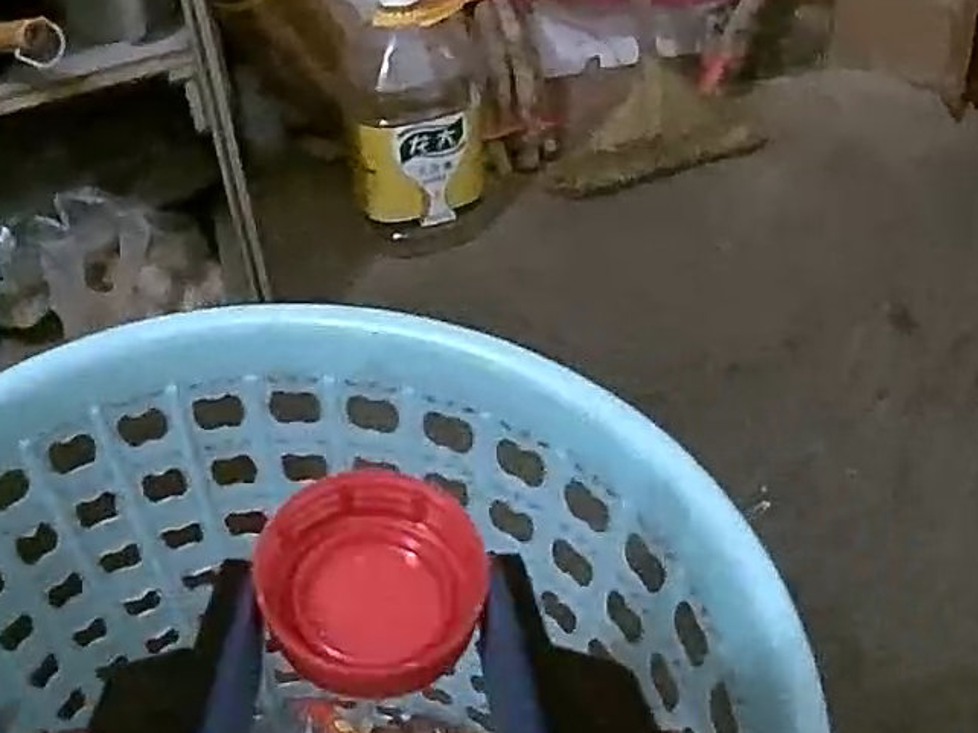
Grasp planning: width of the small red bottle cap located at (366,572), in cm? about 3.1 centimetres
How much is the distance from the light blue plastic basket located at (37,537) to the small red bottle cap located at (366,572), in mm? about 189 millimetres
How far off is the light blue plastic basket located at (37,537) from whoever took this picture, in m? about 0.278 metres
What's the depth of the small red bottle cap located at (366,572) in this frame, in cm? about 12.4 centimetres
